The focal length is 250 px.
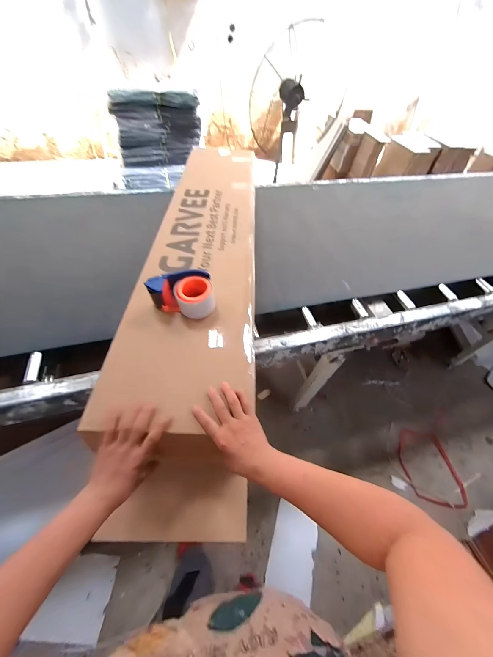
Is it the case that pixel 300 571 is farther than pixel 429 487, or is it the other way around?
pixel 429 487

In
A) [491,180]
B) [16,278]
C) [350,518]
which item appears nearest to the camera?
[350,518]

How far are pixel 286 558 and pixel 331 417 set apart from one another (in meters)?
0.660

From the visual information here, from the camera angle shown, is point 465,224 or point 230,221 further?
point 465,224

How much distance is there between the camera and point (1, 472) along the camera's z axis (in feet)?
3.497

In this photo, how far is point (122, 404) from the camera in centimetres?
43.2

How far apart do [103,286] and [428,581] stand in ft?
5.197

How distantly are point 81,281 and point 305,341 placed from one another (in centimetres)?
119.7

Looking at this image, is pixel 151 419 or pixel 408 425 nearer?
pixel 151 419

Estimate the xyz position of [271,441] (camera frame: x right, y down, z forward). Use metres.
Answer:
(0.150, 0.671, 1.473)

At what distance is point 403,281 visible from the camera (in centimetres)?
150.6

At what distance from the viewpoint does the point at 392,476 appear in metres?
1.314

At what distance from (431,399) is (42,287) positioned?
7.213ft

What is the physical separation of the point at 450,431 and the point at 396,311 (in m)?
1.044

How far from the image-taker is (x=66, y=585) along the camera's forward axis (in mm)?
961

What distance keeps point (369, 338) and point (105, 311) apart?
1.378 metres

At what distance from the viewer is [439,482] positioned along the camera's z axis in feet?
4.258

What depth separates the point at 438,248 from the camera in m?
1.409

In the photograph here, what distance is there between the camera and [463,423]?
1453 millimetres

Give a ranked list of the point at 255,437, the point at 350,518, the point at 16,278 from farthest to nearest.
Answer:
1. the point at 16,278
2. the point at 255,437
3. the point at 350,518

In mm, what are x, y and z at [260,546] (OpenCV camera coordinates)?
(62, 958, 1095)

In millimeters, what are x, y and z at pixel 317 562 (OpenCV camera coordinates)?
(303, 997, 1062)

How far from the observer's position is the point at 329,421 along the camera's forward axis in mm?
1364
